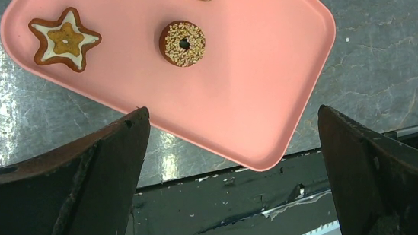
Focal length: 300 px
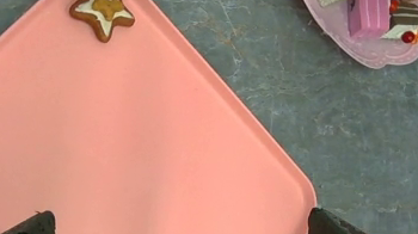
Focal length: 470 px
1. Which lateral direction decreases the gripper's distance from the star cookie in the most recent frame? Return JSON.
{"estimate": "left"}
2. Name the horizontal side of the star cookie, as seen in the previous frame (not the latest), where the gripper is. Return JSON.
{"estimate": "right"}
